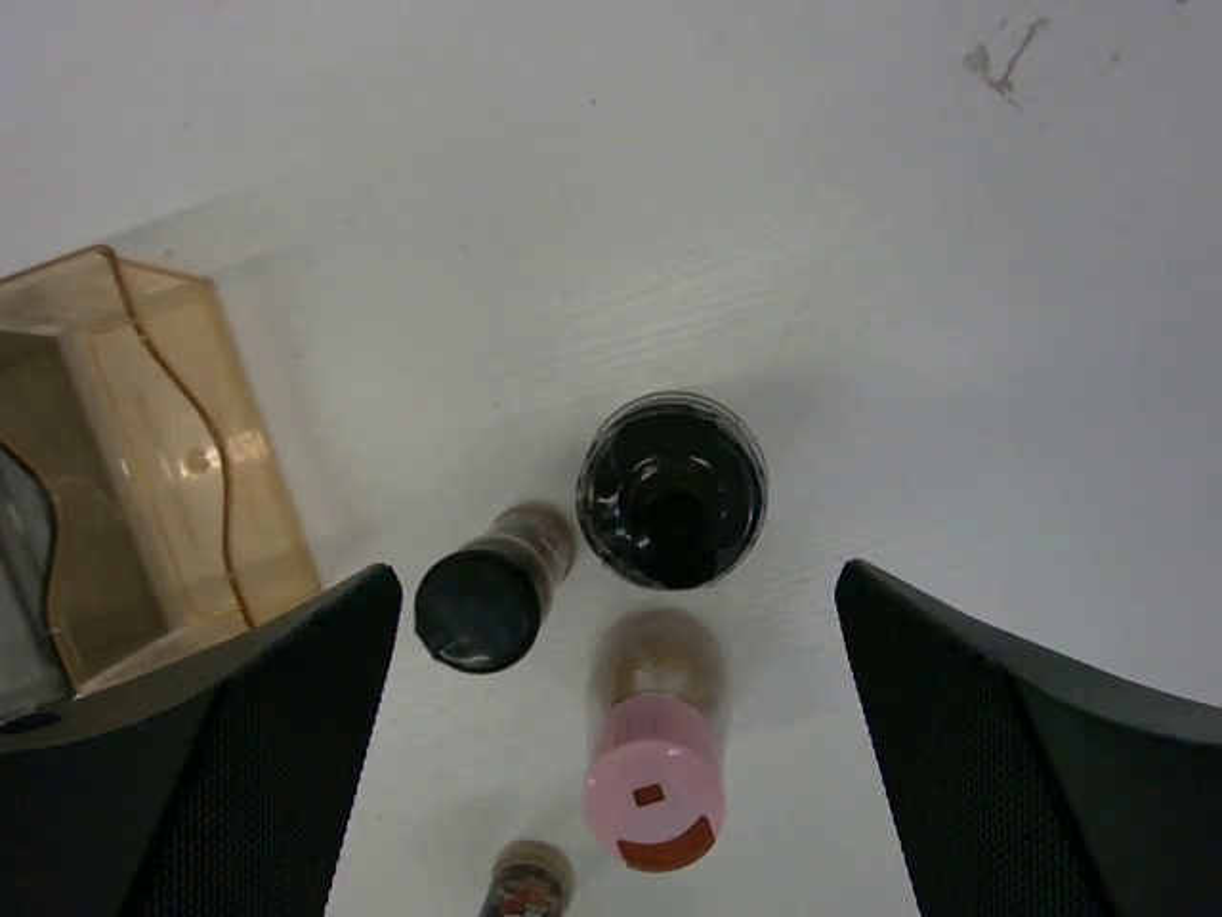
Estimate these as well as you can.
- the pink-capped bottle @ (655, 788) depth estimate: 23.8 cm.
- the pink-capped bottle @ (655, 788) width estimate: 4.2 cm.
